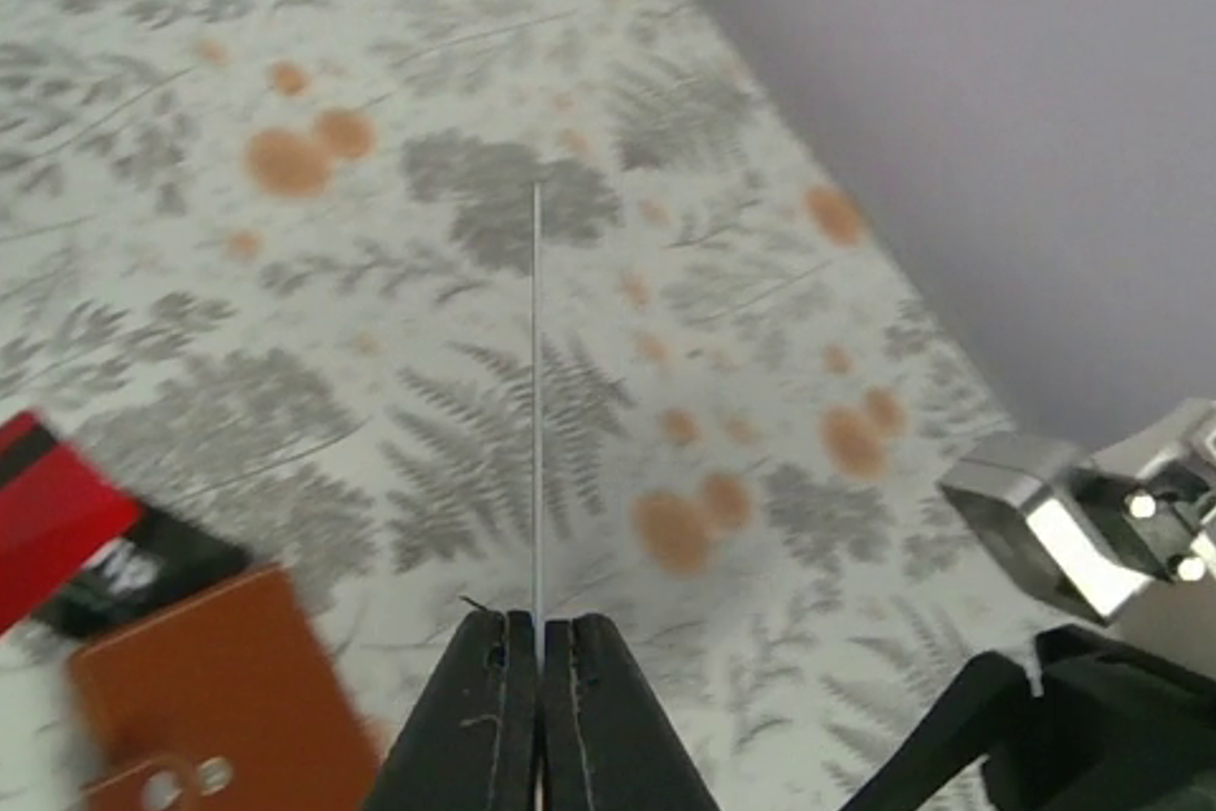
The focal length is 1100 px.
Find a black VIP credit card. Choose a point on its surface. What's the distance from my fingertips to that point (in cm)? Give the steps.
Where the fingertips would meet: pixel (542, 672), depth ≈ 9.5 cm
Black VIP credit card: pixel (163, 558), depth ≈ 37.0 cm
Ahead = object depth - fingertip depth = 37.0 - 9.5 = 27.5 cm
Right of the fingertips ≈ -12.3 cm
Down from the fingertips ≈ 6.1 cm
Total distance = √(ahead² + right² + down²) = √(27.5² + (-12.3)² + 6.1²) = 30.7 cm
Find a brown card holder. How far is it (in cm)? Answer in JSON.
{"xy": [221, 721], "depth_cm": 33.7}
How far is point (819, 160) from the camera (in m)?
0.804
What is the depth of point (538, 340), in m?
0.511
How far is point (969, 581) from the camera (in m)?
0.567
